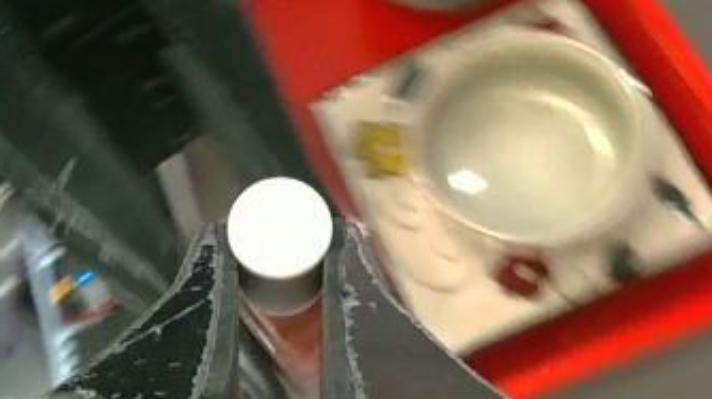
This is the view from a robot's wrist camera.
For the red tray located at [322, 28] versus the white cap located at [280, 227] in the camera frame, the vertical direction is up.
Against the red tray located at [322, 28], in depth from the camera, the white cap located at [280, 227] is closer.
